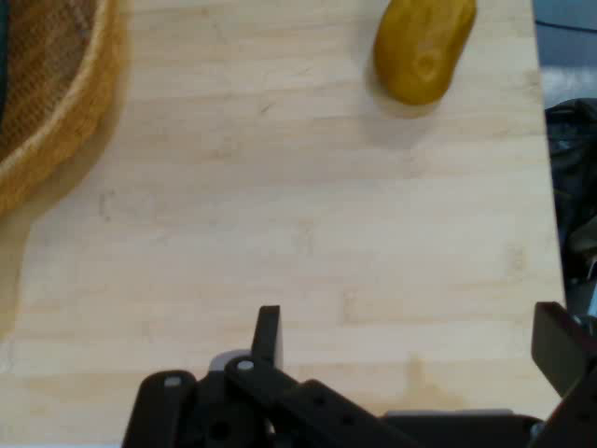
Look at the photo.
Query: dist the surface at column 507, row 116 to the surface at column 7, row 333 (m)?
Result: It's about 0.381 m.
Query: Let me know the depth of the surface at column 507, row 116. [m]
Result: Around 0.394 m.
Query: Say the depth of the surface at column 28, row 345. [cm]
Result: The surface at column 28, row 345 sits about 39.8 cm away.
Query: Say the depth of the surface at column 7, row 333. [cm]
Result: The camera is 40.1 cm from the surface at column 7, row 333.
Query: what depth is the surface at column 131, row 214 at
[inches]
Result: 16.2 in from the camera.
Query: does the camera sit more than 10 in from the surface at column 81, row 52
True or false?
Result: True.
